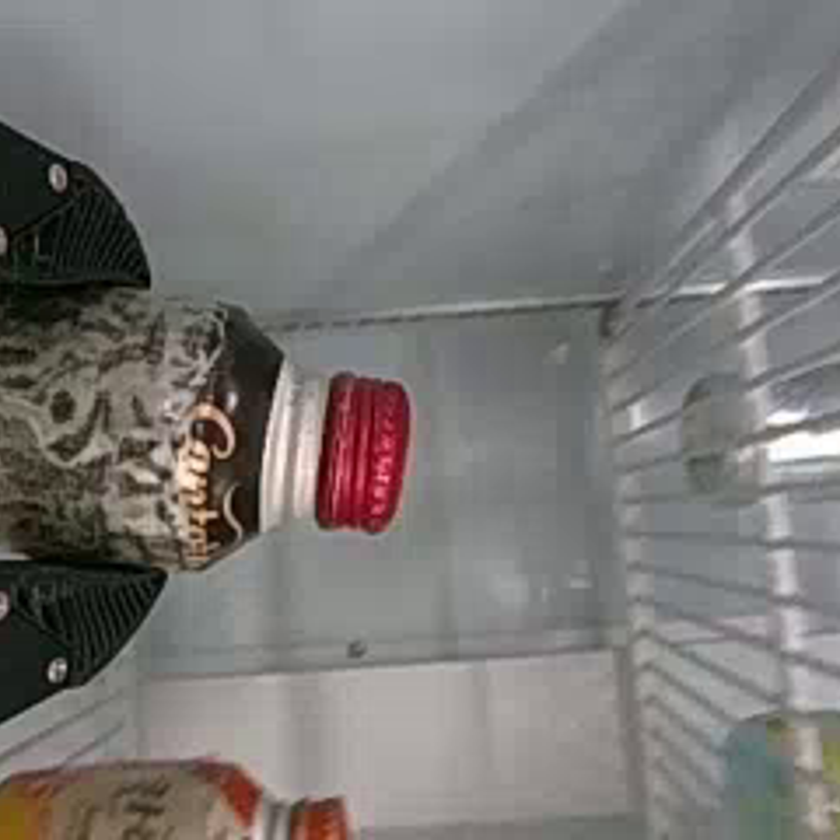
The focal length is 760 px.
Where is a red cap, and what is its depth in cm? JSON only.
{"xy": [365, 435], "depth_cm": 14.6}
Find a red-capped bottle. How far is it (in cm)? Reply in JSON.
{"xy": [85, 421], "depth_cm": 13.3}
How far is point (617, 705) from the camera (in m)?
0.405
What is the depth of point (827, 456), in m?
0.272
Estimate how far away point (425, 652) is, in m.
0.426
